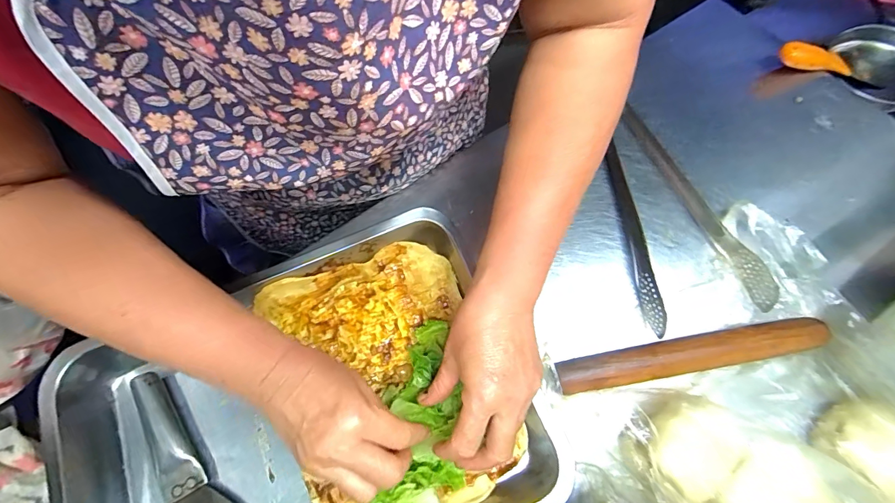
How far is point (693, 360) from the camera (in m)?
0.36
